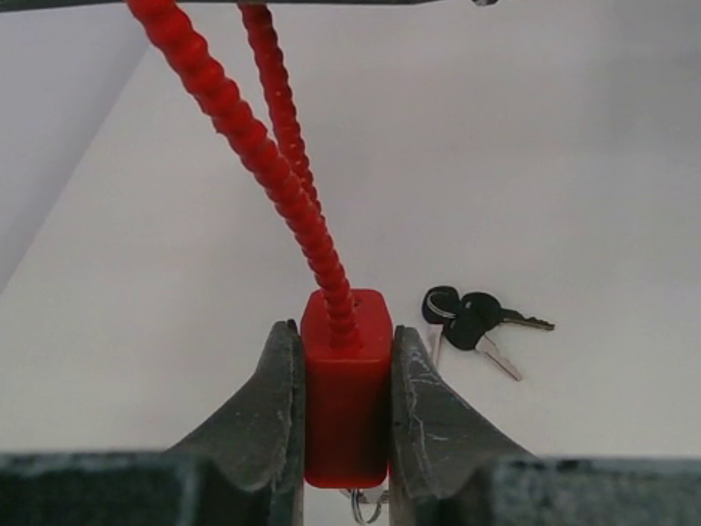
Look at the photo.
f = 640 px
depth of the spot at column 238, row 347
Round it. Around 43cm.
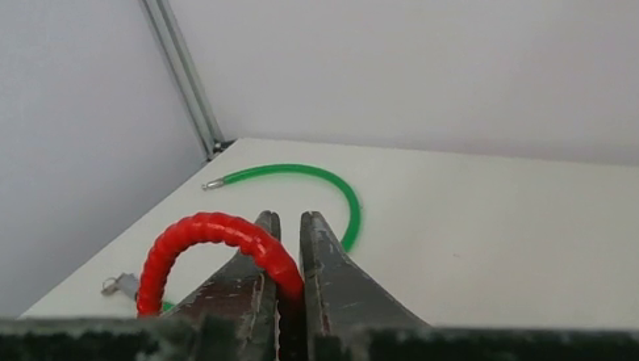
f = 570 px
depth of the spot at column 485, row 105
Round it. Around 66cm.
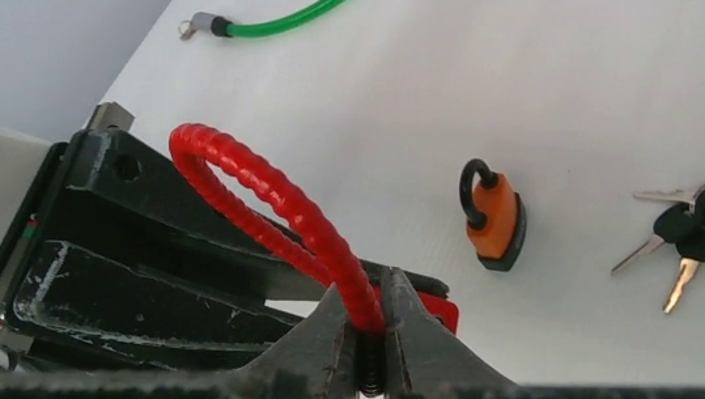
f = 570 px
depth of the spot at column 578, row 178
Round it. Around 33cm.
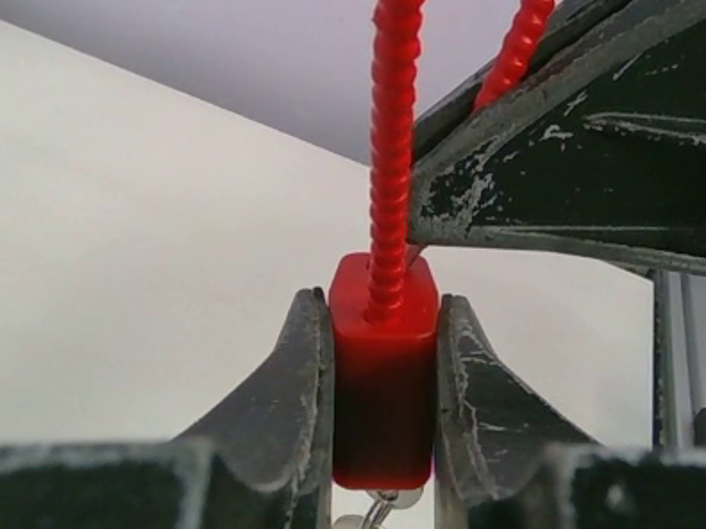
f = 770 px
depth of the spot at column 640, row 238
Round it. Around 13cm.
